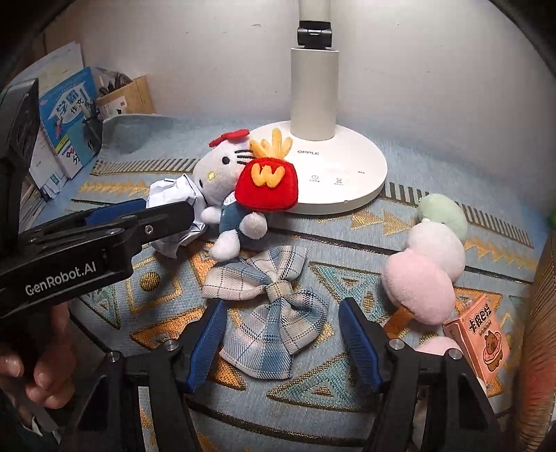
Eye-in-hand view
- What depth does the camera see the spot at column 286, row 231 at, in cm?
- about 15.3 cm
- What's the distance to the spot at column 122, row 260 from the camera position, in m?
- about 0.066 m
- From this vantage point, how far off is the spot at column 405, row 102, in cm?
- about 18.4 cm
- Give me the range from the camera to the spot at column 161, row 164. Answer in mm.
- about 223 mm
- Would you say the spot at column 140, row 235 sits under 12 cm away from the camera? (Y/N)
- Y
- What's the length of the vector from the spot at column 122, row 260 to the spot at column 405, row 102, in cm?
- about 30.3 cm
